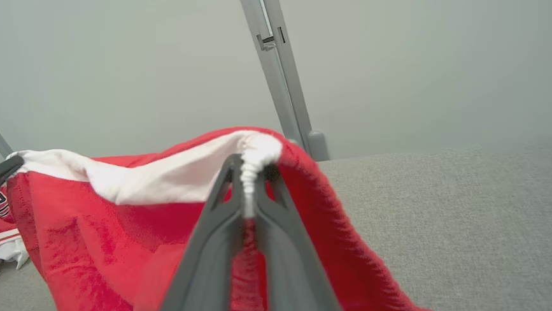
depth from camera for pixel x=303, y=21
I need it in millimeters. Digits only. 614
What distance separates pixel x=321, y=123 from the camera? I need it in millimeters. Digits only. 737
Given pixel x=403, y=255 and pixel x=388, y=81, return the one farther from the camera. pixel x=388, y=81
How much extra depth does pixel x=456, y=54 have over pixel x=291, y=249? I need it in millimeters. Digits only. 545
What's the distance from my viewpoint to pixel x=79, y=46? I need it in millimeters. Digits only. 694
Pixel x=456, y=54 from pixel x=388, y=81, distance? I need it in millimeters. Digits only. 125
